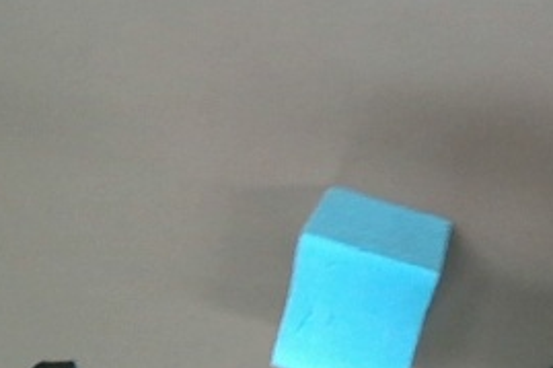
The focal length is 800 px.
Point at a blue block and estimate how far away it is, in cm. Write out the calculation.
Location: (371, 255)
Endpoints: (293, 273), (423, 312)
Span in pixels = sqrt((423 - 293)^2 + (312 - 273)^2) = 136 px
Physical span ≈ 5.5 cm
Distance from the camera = focal length * physical span / span in pixels = 800 * 5.5 / 136 = 32.4 cm
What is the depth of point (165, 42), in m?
0.378
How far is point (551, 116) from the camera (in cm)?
35.6
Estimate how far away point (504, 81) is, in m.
0.356
